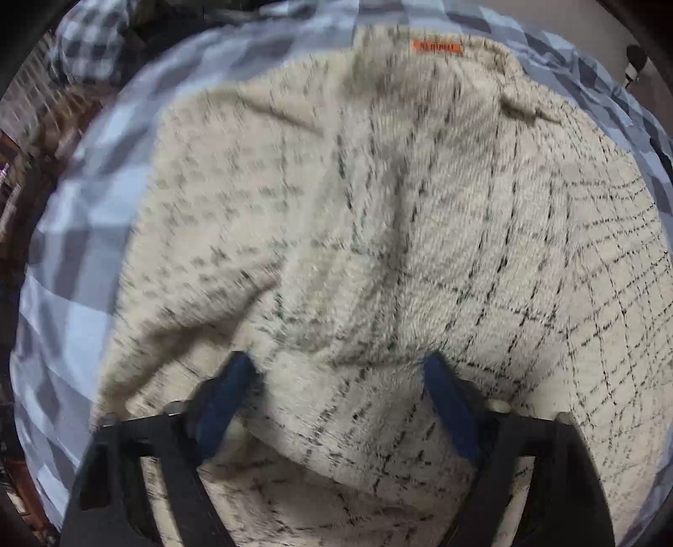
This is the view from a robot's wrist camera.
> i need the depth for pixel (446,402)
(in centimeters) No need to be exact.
The depth is 9 cm.
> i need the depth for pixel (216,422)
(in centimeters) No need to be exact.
The depth is 8 cm.
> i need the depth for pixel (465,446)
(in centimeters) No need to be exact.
The depth is 7 cm.
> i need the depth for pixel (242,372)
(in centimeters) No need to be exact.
The depth is 11 cm.
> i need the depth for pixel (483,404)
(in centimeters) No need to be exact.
The depth is 8 cm.
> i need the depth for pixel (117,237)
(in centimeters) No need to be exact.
The depth is 23 cm.
